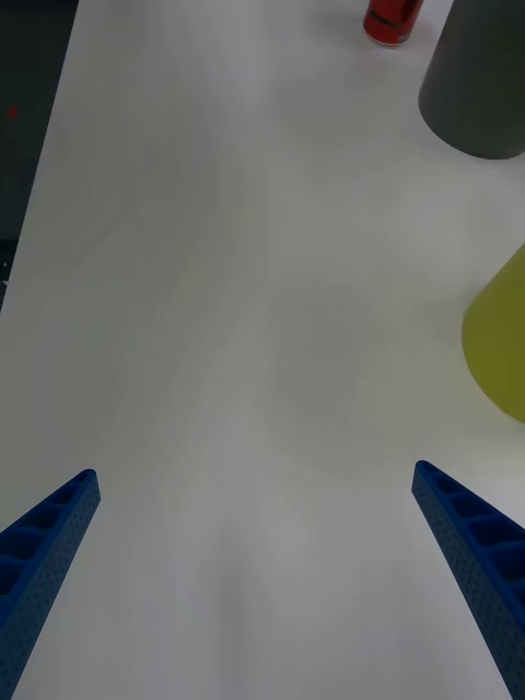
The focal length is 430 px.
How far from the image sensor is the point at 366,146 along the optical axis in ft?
1.671

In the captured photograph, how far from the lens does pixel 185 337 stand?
37.1 centimetres

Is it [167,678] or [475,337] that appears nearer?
[167,678]

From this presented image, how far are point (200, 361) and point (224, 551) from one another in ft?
0.491

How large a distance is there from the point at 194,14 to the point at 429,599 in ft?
2.359

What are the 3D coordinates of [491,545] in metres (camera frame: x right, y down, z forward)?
(0.069, 0.057, 0.126)

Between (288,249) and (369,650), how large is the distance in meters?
0.346

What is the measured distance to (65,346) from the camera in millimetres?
347

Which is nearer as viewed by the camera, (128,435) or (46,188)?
(128,435)

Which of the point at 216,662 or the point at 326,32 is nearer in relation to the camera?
the point at 216,662

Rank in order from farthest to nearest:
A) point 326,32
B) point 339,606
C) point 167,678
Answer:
point 326,32 > point 339,606 > point 167,678

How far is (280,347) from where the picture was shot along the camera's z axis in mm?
384

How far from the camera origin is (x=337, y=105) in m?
0.530

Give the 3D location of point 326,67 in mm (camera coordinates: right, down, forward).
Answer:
(90, -375, 557)

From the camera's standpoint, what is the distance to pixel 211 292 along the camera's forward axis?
1.293ft

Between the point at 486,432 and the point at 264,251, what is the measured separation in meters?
0.271

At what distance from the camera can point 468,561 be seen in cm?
12.6

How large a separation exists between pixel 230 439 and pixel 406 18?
1.969 ft

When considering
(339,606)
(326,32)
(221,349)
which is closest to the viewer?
(339,606)

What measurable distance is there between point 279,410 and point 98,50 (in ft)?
1.563

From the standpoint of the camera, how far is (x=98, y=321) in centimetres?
36.2

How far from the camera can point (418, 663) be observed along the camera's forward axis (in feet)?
1.034

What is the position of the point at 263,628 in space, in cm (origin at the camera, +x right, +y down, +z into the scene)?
(0.4, 19.4, 30.0)
